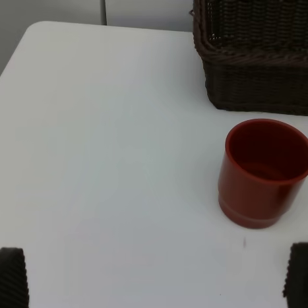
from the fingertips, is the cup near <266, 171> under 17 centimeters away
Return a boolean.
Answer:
False
